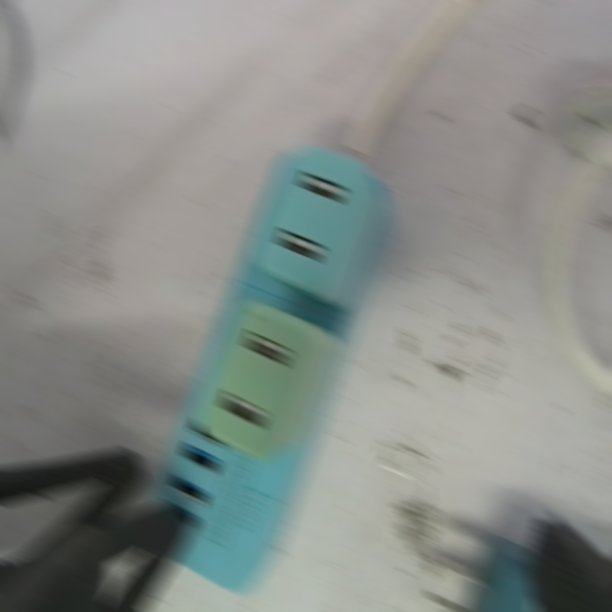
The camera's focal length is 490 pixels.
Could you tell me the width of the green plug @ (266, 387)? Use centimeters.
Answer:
3.1 cm
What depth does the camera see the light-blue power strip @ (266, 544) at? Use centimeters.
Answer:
18.2 cm
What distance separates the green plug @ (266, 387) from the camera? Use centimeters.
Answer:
14.4 cm
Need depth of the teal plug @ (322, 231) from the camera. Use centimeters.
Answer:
14.8 cm
